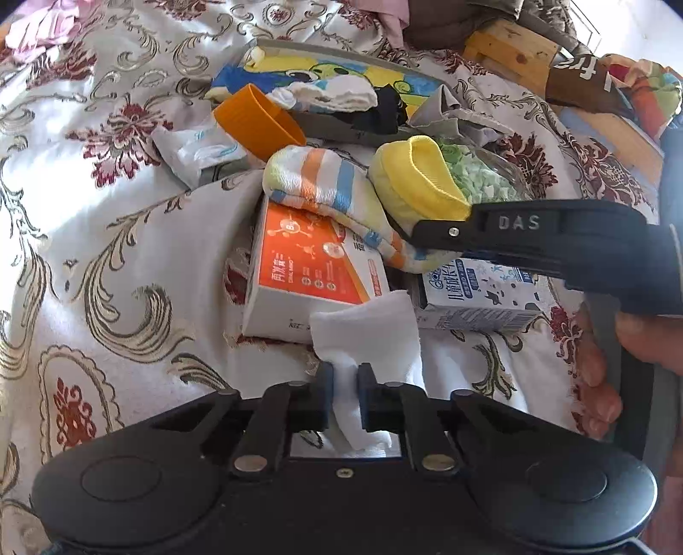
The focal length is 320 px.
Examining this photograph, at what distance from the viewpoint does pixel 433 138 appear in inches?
11.88

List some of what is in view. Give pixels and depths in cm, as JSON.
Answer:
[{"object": "orange box", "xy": [307, 265], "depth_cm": 16.8}, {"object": "white sock", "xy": [371, 333], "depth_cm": 14.9}, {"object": "bedspread", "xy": [106, 256], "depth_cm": 16.3}]

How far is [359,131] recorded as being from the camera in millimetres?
315

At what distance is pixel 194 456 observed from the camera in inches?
2.27

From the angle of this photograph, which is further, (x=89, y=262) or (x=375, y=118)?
(x=375, y=118)

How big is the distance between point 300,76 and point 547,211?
1.478 ft

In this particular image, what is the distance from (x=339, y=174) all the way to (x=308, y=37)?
1.459 feet

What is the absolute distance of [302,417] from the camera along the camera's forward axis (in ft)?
0.30

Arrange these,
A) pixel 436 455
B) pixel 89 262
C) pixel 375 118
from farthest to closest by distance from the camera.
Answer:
pixel 375 118 → pixel 89 262 → pixel 436 455

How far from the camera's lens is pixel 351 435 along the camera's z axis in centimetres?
12.5

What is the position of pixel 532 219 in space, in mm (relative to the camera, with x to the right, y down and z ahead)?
(73, -30, 107)

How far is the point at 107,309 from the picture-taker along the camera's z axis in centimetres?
15.0

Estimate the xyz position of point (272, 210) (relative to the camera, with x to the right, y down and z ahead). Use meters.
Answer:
(-0.044, -0.051, 0.185)

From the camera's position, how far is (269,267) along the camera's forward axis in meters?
0.16

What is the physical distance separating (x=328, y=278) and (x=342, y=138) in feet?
0.73

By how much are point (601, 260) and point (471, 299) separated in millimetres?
136

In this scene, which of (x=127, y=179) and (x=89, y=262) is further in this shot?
(x=127, y=179)

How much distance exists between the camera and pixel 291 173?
0.626 ft
